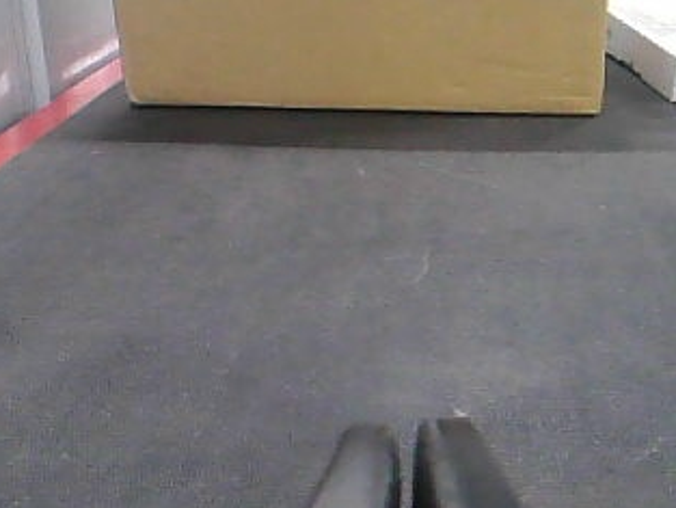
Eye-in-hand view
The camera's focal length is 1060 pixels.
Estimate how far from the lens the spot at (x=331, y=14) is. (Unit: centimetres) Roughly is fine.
Around 98 cm.
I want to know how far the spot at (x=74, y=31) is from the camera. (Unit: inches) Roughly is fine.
About 49 in.
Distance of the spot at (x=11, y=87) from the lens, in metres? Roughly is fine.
It's 1.08 m away.
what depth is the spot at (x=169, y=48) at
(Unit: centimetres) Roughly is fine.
The depth is 102 cm.
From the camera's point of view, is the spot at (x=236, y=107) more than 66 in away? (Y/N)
N
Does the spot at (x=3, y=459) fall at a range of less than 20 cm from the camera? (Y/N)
N
